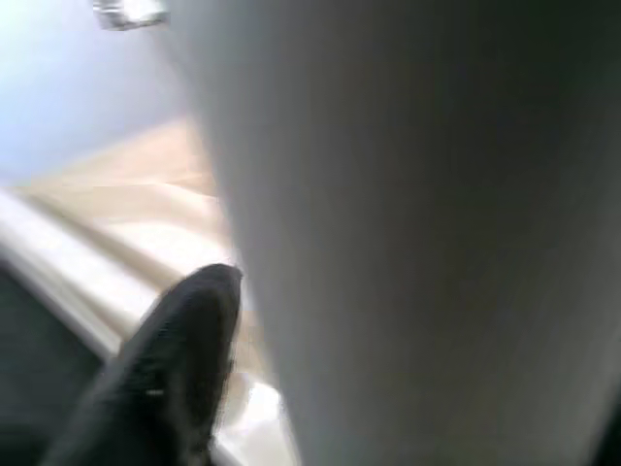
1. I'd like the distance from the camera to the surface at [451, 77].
4.5 centimeters.
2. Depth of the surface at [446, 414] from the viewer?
6.5 centimeters.
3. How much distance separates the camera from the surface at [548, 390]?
6.7 centimeters.
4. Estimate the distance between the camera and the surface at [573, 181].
4.1 centimeters.
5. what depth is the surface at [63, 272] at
25.1 centimeters.
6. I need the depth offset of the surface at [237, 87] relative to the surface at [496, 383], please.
-2.0 centimeters.
